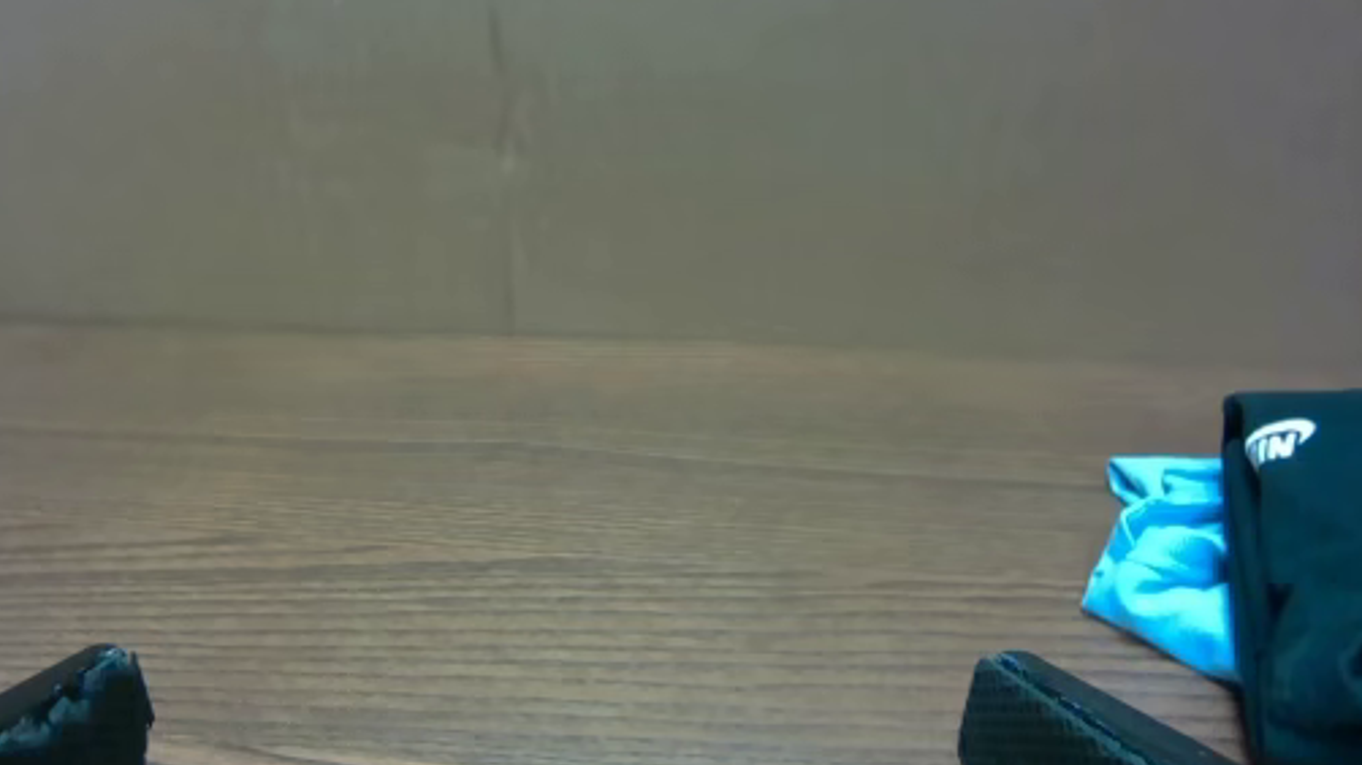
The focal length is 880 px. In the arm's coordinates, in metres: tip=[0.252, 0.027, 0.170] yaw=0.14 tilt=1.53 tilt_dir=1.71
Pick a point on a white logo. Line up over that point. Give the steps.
White logo: at (1276, 440)
Where the gripper would land: below the image
Offset right in the image: about 0.288 m
Offset up in the image: about 0.235 m
Image right, in the arm's axes = (cos(yaw), sin(yaw)) = (cos(0.14), sin(0.14)) = (0.990, 0.140)
Image up, in the arm's axes = (-sin(yaw), cos(yaw)) = (-0.140, 0.990)
Move = offset right * image right + offset up * image up = 0.288 * (0.990, 0.140) + 0.235 * (-0.140, 0.990) = (0.252, 0.273) m
Target = tip + move = (0.252, 0.027) + (0.252, 0.273) = (0.504, 0.300) m
Length of the move = sqrt(0.252^2 + 0.273^2) = 0.372 m
Already lined up (within 0.02 m)? 0.372 >= 0.02, so no
